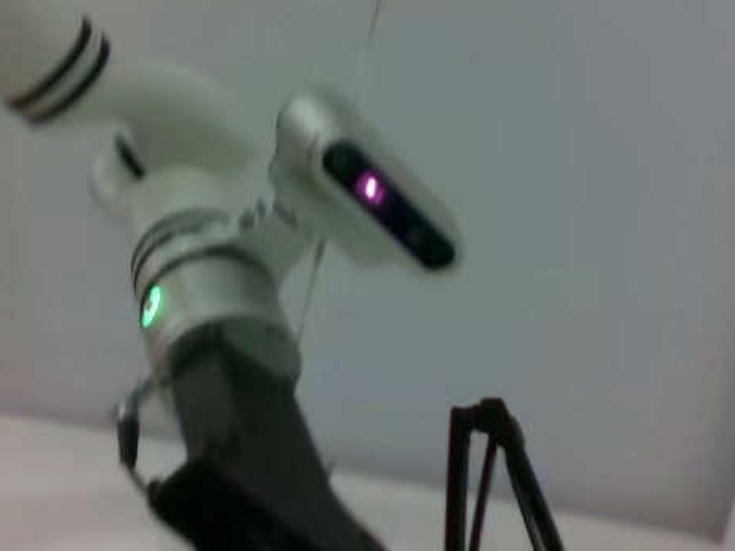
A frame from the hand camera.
pixel (588,173) range from camera	72.1 centimeters
distance camera to pixel (612,152)	72.0 centimeters
pixel (181,18) z-depth	65.3 centimeters
pixel (620,444) depth (from camera)	78.4 centimeters
camera-nearest of pixel (671,372) and pixel (394,514)	pixel (394,514)
pixel (588,367) depth from viewpoint	76.3 centimeters
straight-line distance pixel (588,173) to pixel (588,367)	15.3 centimeters
